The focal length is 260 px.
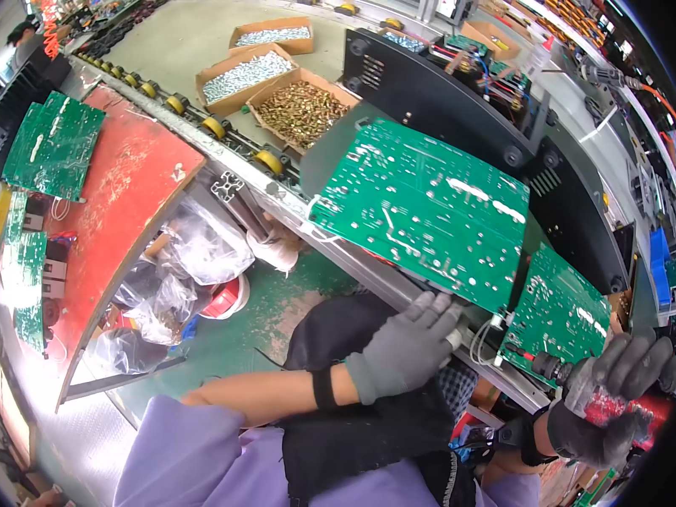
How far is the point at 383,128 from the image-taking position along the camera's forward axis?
0.292 meters

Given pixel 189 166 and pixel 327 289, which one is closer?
pixel 189 166

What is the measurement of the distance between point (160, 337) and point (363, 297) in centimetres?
53.5

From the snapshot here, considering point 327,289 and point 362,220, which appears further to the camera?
point 327,289

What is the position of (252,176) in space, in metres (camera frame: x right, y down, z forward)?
(-0.115, -0.104, 0.327)

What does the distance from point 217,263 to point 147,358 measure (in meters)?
0.438

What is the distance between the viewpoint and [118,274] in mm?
306

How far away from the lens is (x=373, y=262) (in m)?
0.309

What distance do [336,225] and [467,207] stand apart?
145mm

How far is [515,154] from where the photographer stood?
0.239 meters

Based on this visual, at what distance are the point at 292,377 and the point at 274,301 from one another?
2.680 feet

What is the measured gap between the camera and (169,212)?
362 millimetres

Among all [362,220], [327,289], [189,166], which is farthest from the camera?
[327,289]

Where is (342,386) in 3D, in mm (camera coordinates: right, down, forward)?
(8, 147, 260)

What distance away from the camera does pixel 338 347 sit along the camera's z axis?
0.388 metres

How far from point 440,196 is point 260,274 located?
93.0 cm

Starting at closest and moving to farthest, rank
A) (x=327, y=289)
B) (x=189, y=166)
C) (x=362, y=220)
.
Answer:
1. (x=362, y=220)
2. (x=189, y=166)
3. (x=327, y=289)

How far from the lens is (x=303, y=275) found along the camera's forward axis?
1.070m

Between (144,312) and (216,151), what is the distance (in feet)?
1.609

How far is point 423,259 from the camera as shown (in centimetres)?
24.0

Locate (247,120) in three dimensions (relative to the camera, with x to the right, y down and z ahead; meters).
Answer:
(-0.174, -0.267, 0.445)

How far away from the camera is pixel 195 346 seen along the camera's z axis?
995 mm
